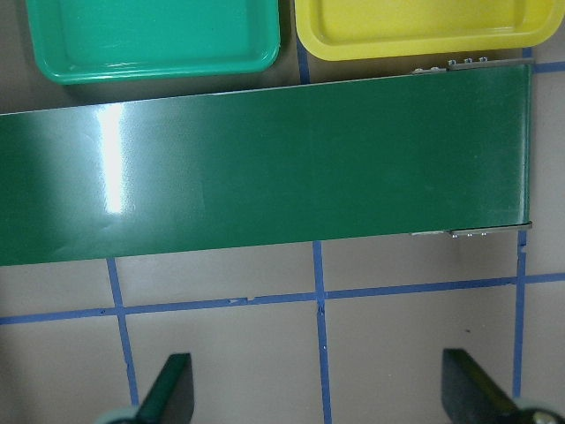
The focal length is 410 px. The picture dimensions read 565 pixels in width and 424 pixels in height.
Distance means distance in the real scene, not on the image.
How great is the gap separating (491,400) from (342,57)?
1.184ft

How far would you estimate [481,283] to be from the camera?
48.6 centimetres

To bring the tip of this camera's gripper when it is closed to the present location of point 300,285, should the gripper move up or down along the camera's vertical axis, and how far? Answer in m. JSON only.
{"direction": "down", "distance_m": 0.032}

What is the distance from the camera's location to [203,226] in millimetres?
405

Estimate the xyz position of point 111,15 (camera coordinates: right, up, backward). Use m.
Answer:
(-0.186, 0.204, -0.429)

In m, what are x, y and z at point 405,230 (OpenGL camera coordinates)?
(0.116, -0.021, -0.401)

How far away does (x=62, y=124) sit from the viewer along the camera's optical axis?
38.9cm

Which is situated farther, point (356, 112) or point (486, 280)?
point (486, 280)

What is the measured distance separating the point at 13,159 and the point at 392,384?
1.632ft

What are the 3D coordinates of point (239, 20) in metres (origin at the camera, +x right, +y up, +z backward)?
(-0.050, 0.198, -0.428)

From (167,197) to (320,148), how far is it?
15.7cm

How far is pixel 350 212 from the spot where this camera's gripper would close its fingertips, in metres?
0.251

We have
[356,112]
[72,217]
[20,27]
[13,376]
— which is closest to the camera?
[356,112]

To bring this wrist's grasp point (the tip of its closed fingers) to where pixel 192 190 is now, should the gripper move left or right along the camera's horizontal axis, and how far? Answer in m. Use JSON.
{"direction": "left", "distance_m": 0.104}

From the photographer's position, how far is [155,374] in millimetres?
520

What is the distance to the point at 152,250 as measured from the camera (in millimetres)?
410

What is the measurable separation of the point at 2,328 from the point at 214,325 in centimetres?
26.9

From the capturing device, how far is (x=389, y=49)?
408 mm

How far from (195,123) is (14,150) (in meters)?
0.179

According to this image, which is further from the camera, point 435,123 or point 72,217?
point 72,217

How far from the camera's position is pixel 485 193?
15.48 inches

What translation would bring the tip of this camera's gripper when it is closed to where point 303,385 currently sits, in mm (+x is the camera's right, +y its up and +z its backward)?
(9, -164, -359)

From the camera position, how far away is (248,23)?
428mm

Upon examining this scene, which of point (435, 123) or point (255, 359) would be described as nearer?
point (435, 123)

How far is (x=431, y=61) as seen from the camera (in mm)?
434

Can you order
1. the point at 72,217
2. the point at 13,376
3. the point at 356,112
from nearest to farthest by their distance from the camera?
the point at 356,112 → the point at 72,217 → the point at 13,376

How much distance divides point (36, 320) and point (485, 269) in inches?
21.71
